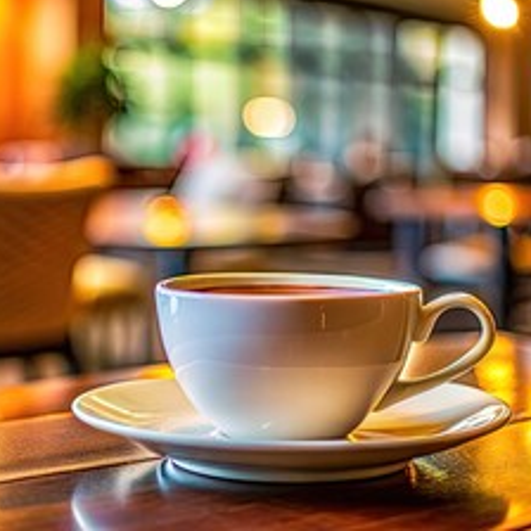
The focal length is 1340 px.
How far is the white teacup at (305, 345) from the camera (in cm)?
79.3
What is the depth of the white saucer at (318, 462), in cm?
82.6
